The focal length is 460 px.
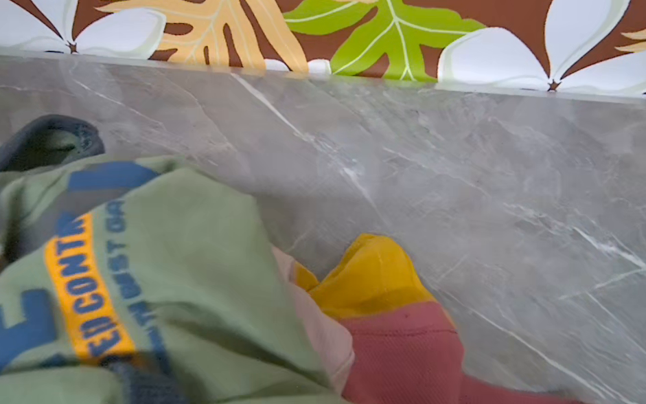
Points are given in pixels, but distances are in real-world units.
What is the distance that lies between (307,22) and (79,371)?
1.359ft

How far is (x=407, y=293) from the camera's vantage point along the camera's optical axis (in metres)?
0.265

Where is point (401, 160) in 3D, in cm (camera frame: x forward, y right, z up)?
(37.8, 6.5, 3.0)

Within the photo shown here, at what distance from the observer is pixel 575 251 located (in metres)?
0.316

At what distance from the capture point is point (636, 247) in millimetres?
317

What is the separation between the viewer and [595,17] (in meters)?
0.418

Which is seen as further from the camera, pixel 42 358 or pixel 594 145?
pixel 594 145

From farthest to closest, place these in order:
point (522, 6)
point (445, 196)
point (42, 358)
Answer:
point (522, 6)
point (445, 196)
point (42, 358)

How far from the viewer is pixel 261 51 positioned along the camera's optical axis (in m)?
0.488

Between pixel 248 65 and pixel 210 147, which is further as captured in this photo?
pixel 248 65

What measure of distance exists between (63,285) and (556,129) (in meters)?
0.402

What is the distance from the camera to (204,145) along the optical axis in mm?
392

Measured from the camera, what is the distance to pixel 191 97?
43.5 centimetres

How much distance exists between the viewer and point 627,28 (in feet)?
1.378

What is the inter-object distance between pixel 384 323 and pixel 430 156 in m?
0.197

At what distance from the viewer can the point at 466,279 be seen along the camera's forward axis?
30.1 centimetres

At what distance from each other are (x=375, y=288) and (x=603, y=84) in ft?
1.164

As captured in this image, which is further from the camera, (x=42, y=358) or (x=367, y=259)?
(x=367, y=259)

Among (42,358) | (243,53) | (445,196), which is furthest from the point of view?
(243,53)

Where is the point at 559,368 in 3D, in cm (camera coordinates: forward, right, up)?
(26.0, 13.8, -9.1)

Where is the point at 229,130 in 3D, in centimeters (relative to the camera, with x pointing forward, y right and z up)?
(40.4, -7.9, 5.6)

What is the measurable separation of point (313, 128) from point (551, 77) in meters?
0.249

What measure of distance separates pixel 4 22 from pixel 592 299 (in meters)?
0.601
